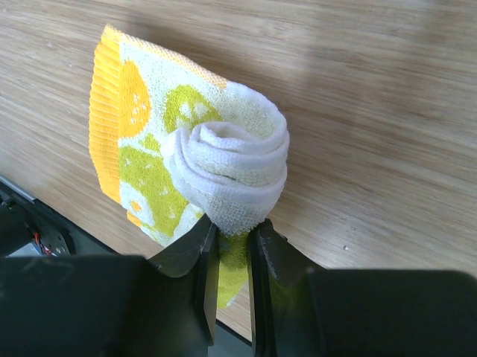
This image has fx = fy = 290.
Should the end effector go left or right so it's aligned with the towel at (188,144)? left
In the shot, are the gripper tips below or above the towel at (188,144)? below
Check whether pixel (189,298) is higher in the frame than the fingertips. no
